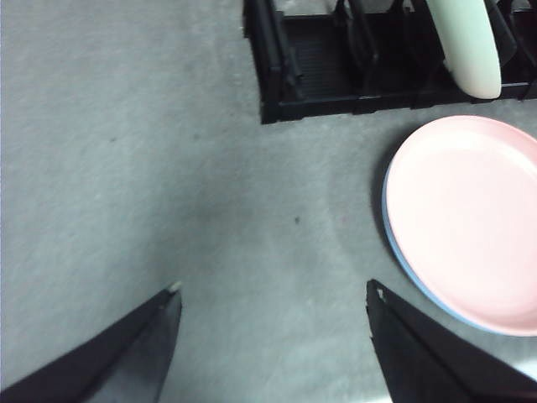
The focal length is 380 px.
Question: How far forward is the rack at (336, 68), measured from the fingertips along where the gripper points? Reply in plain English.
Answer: For the fingertips to be even with the rack at (336, 68), the arm must advance 31.4 cm.

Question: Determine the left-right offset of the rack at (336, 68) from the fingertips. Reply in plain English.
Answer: The left/right displacement of the rack at (336, 68) relative to the tool tip is 6.2 cm to the right.

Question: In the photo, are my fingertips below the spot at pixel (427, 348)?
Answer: No.

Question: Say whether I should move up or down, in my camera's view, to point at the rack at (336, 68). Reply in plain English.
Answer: Judging by the wrist camera, the tool tip reaches alignment with the rack at (336, 68) by moving up.

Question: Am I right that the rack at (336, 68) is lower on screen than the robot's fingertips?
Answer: No.

